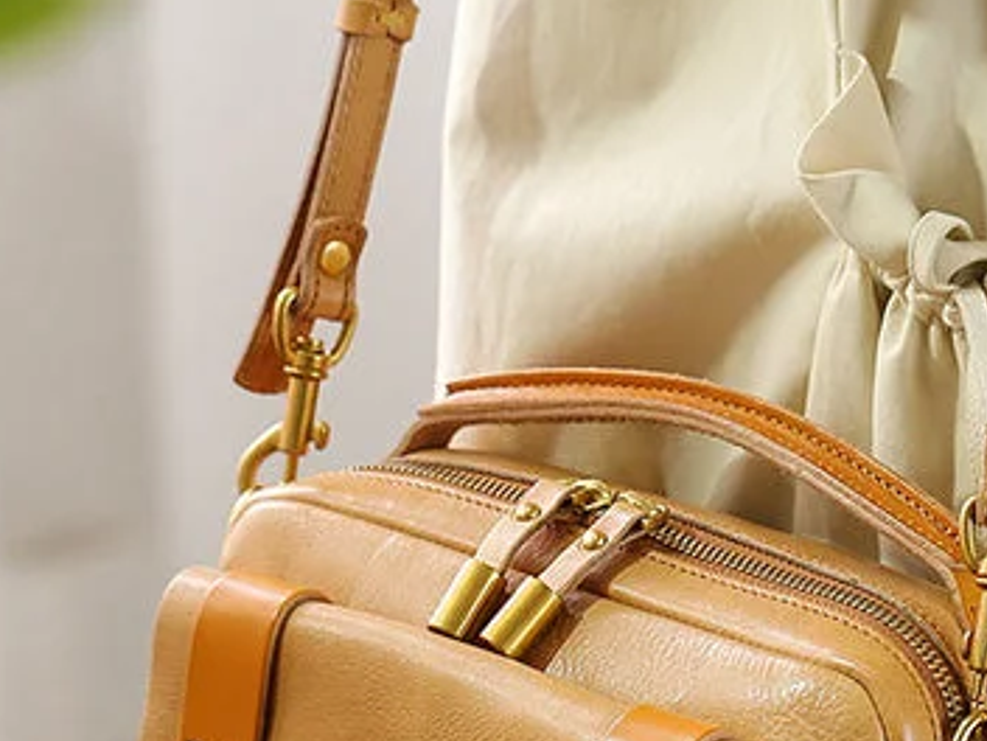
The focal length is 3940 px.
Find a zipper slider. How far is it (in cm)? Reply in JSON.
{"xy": [570, 571], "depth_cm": 95.0}
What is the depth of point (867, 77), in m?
0.948
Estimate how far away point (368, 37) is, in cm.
103.6
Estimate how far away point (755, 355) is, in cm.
101.5
